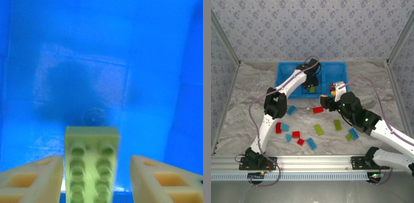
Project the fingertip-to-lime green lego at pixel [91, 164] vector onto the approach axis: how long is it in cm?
0.9 centimeters
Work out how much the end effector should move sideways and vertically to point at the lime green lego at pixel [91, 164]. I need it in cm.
left 0.3 centimeters / down 1.0 centimeters
